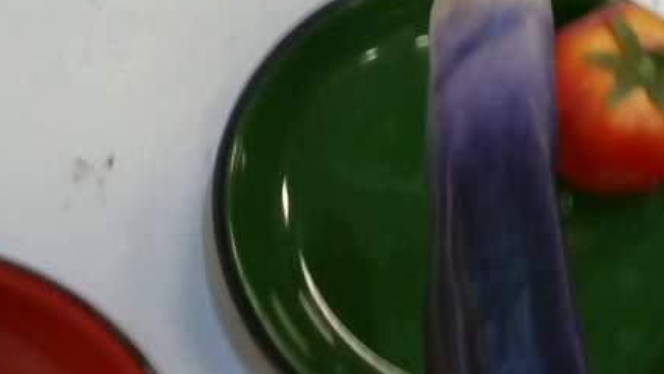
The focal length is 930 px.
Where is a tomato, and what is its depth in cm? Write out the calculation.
Position in the image: (640, 96)
Edges: (636, 5), (640, 190)
Apparent size = √((640 - 636)² + (190 - 5)²) = 185 px
Actual size ≈ 7.4 cm
Depth = focal length × actual size / apparent size = 930 × 7.4 / 185 = 37.2 cm
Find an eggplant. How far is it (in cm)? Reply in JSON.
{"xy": [501, 269], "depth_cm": 17.0}
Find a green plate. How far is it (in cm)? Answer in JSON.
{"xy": [323, 252], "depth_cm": 38.3}
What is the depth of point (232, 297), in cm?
35.3
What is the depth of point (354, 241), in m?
0.386
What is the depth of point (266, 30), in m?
0.424
